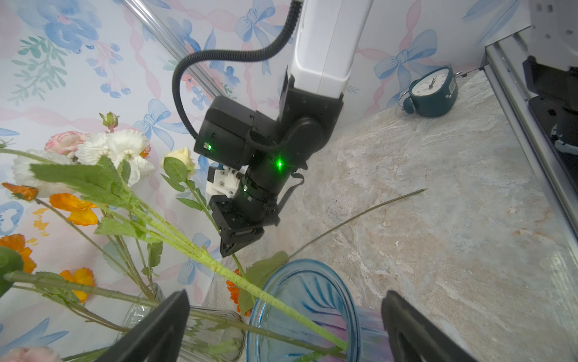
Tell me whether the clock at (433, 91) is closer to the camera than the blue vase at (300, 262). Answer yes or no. No
